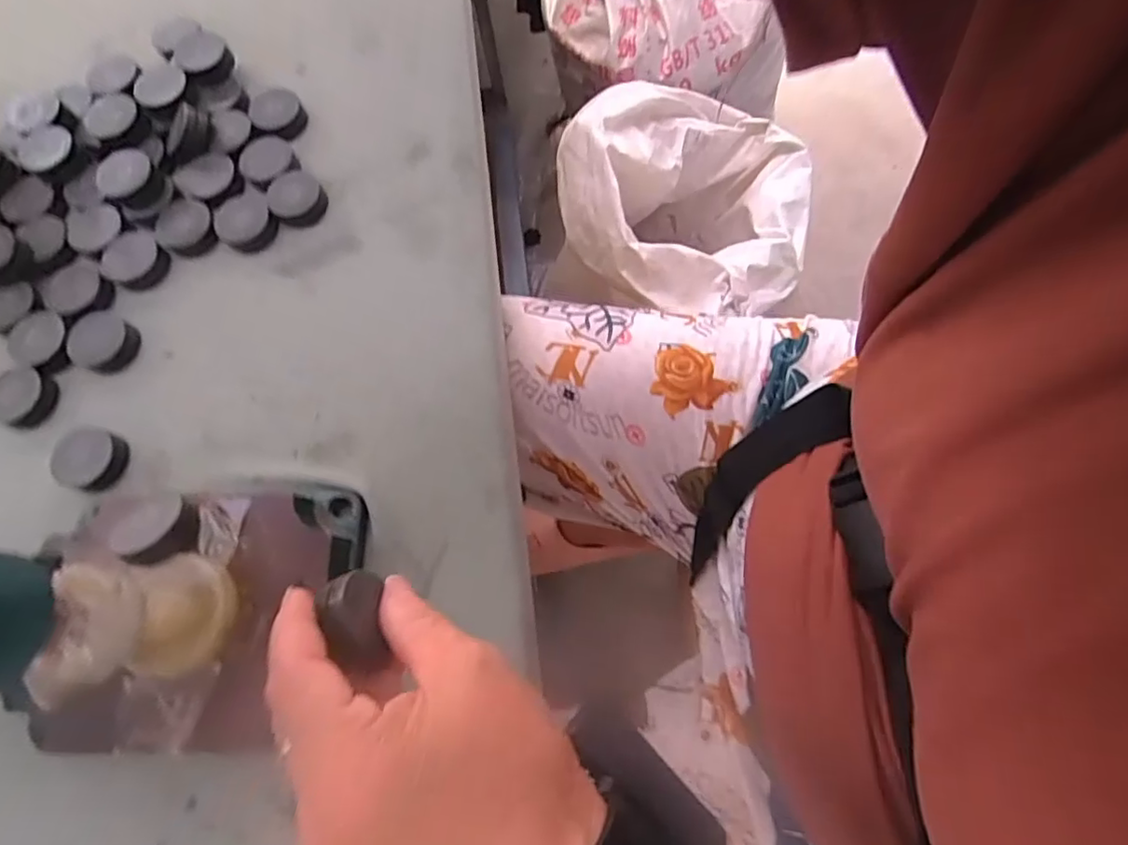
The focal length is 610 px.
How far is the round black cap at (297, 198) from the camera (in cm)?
37.6
